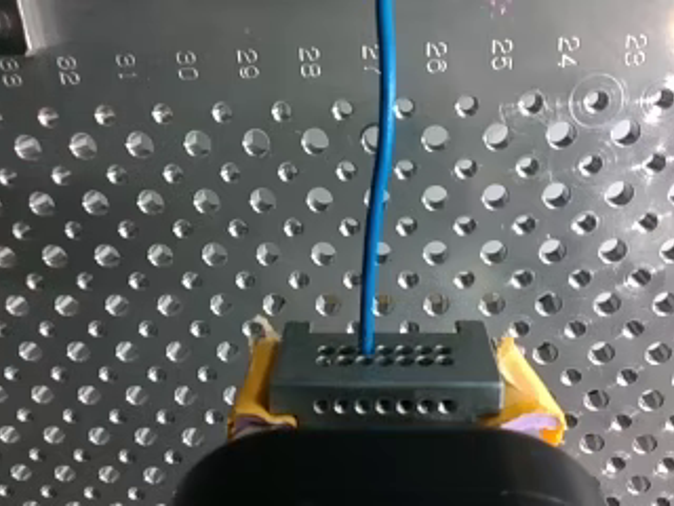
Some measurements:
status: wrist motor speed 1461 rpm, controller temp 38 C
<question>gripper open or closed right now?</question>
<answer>Can't tell from this view, since no jaws can be clearly made out.</answer>
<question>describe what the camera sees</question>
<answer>A blue wire runs down to a dark grey block with rows of small holes, with yellow material at its sides and a numbered, perforated metal plate behind it.</answer>
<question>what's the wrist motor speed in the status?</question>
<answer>The wrist motor speed is 1461 rpm.</answer>
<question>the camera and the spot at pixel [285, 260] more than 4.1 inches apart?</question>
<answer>Yes.</answer>
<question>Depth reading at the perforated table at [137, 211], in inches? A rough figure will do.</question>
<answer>It's about 9 inches away.</answer>
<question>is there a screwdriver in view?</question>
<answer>No, there's no screwdriver in view.</answer>
